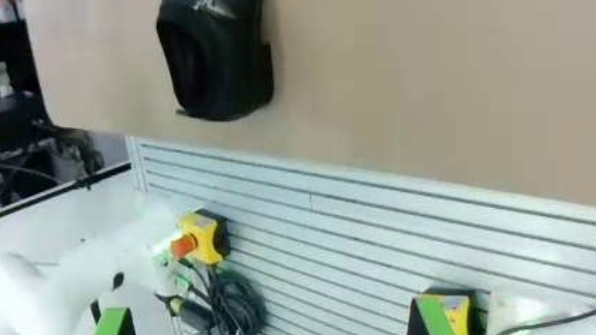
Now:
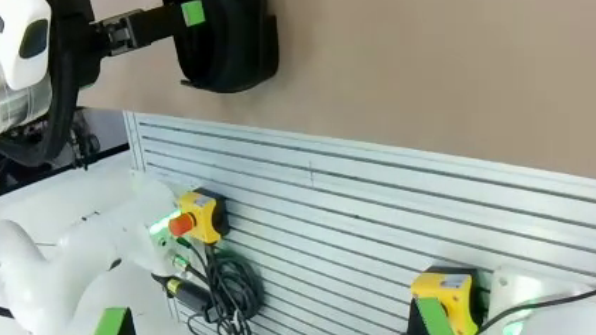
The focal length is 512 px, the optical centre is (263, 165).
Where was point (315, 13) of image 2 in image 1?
[308, 41]
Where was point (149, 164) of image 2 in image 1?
[150, 185]
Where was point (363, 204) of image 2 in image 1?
[361, 226]
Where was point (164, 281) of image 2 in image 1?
[167, 301]
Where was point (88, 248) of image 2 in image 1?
[90, 269]
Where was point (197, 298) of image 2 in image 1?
[199, 318]
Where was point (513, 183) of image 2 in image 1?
[509, 205]
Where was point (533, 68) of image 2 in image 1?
[524, 96]
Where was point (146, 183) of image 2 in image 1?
[148, 204]
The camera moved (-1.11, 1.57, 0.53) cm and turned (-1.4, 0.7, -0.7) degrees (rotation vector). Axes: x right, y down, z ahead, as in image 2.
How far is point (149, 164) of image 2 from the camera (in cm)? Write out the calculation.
Match in image 1: (150, 185)
Lens distortion: small
Corrected for the turn = (150, 185) rotated by (1.4, -0.7, 0.7) degrees = (143, 171)
Disparity in y = 171 - 164 = 7 px, too small to triangulate
Depth by eye ≈ 110.1 cm
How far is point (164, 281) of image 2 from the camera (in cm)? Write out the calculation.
Match in image 1: (167, 301)
Lens distortion: small
Corrected for the turn = (167, 301) rotated by (1.4, -0.7, 0.7) degrees = (160, 287)
Disparity in y = 287 - 281 = 6 px, too small to triangulate
Depth by eye ≈ 117.9 cm
